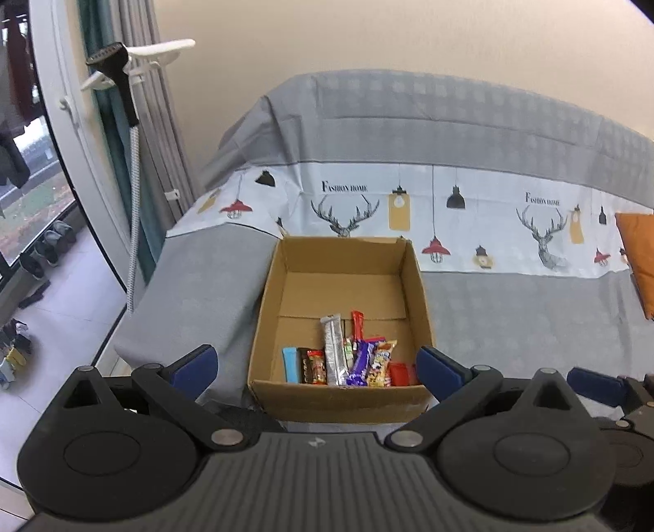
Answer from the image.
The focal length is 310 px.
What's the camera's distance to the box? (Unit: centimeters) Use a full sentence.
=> From where the picture was taken, the box is about 42.0 centimetres away.
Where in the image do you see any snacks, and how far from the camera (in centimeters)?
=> (350, 361), 51.1 centimetres
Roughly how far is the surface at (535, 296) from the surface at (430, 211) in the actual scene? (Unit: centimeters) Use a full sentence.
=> The direct distance between the surface at (535, 296) and the surface at (430, 211) works out to 37.5 centimetres.
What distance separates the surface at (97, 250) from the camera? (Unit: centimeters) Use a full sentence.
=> The photo places the surface at (97, 250) at a depth of 172.2 centimetres.
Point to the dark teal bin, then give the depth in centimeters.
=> I can't find the dark teal bin in this picture.
